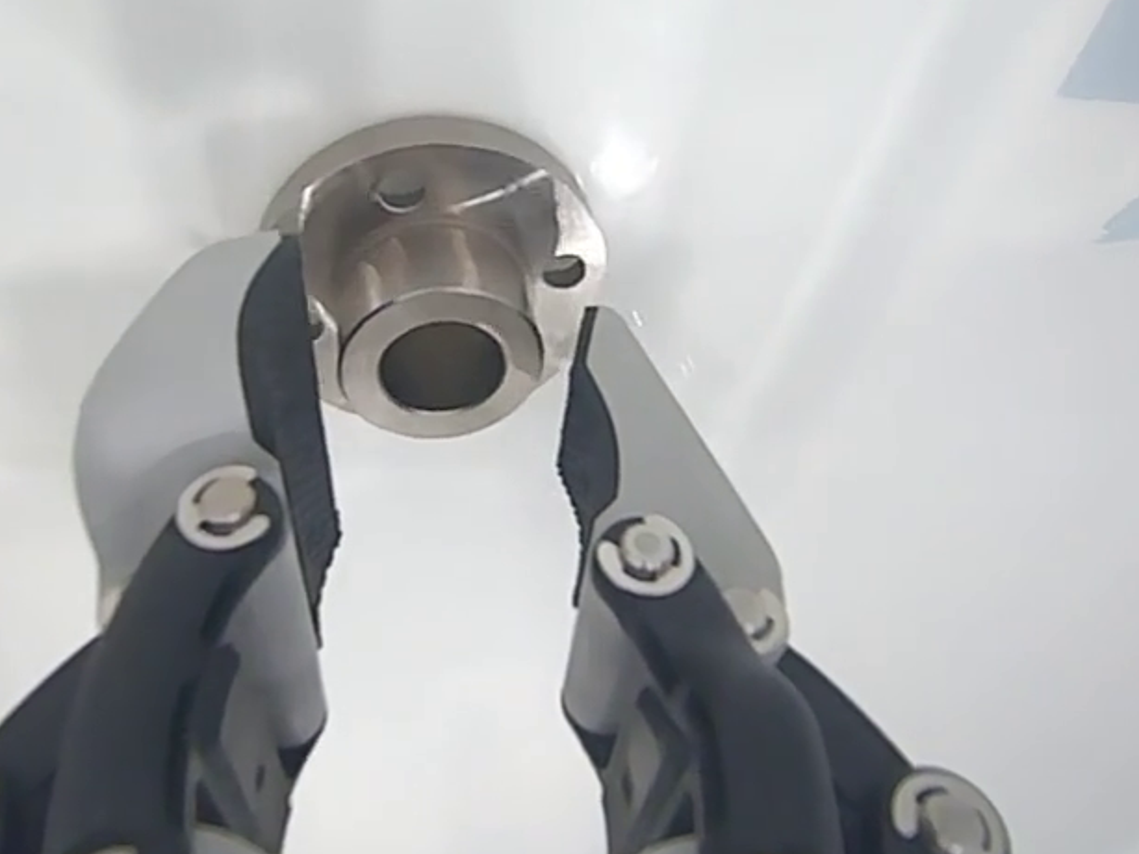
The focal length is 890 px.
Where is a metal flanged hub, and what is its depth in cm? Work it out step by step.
Pixel: (436, 260)
Edge pixels: (392, 120), (498, 419)
Apparent span = √((498 - 392)² + (419 - 120)²) = 317 px
Physical span ≈ 4.8 cm
Depth = focal length · physical span / apparent span = 890 · 4.8 / 317 = 13.5 cm
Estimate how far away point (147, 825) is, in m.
0.06
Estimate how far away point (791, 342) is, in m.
0.17
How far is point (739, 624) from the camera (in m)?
0.09
